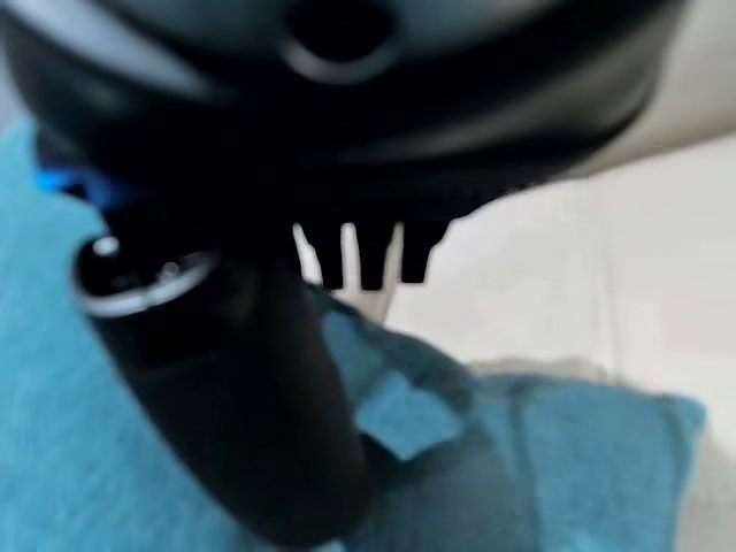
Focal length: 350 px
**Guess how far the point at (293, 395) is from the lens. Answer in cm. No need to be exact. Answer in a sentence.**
The distance from the camera to the point at (293, 395) is 8 cm.

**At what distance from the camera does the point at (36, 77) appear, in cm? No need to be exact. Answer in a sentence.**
The point at (36, 77) is at a depth of 4 cm.

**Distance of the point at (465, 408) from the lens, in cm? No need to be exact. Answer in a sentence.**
The point at (465, 408) has a depth from the camera of 13 cm.

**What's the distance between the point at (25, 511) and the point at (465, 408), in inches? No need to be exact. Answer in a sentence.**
The distance of the point at (25, 511) from the point at (465, 408) is about 5 in.

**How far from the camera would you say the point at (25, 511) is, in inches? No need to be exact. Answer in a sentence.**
From the viewpoint of this photo, the point at (25, 511) is 4 in away.

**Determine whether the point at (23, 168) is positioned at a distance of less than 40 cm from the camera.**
yes

